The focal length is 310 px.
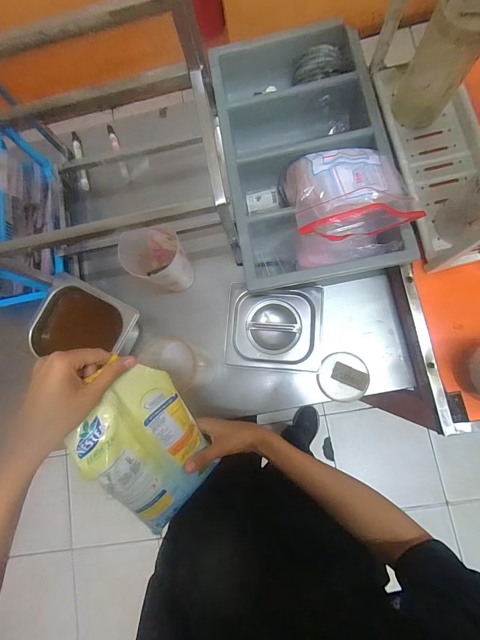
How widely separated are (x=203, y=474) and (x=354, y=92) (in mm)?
714

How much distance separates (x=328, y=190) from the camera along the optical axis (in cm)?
47.8

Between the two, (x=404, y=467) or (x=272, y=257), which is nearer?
(x=272, y=257)

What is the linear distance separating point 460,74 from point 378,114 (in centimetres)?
12.2

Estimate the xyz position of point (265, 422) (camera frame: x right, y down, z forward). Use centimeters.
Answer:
(10.8, 43.6, 131.2)

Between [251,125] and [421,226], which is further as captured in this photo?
[251,125]

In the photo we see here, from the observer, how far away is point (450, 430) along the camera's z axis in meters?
0.49

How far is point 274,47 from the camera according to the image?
2.002 feet

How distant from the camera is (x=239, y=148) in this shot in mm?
645

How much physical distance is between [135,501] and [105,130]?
77.3 cm

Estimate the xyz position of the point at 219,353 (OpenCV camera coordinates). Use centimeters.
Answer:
(-3.9, 6.4, 59.0)

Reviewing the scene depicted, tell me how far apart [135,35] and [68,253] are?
0.50m

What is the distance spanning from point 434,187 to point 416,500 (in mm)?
1314

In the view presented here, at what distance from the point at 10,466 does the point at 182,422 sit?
6.81 inches

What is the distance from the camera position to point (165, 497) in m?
0.37

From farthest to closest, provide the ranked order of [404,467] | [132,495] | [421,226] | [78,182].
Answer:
[404,467], [78,182], [421,226], [132,495]

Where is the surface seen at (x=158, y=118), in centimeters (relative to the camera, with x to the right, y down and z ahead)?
(-18.3, -45.4, 69.3)

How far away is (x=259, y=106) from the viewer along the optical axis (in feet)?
1.98

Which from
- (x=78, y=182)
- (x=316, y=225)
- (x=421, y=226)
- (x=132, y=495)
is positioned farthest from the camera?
(x=78, y=182)

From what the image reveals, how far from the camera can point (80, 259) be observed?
656 millimetres

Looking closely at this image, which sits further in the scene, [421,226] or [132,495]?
[421,226]

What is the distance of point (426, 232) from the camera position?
1.700ft

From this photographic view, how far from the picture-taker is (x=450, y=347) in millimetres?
532
